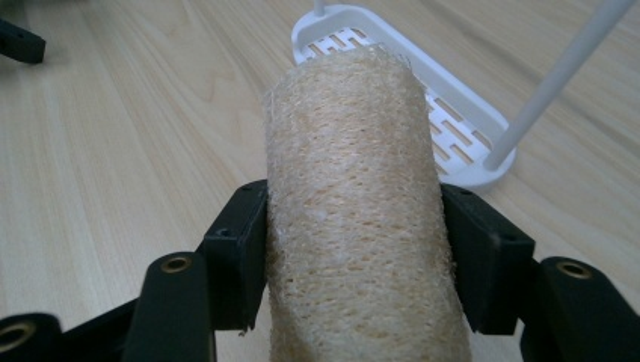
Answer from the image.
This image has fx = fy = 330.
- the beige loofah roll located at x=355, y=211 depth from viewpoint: 3 inches
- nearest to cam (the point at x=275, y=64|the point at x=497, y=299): the point at x=497, y=299
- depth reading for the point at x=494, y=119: 7 inches
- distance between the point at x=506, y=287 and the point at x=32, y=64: 12 inches
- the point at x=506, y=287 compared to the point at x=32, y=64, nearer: the point at x=506, y=287
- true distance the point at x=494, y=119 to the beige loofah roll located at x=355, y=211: 6 inches
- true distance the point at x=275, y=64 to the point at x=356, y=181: 7 inches
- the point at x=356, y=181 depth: 3 inches
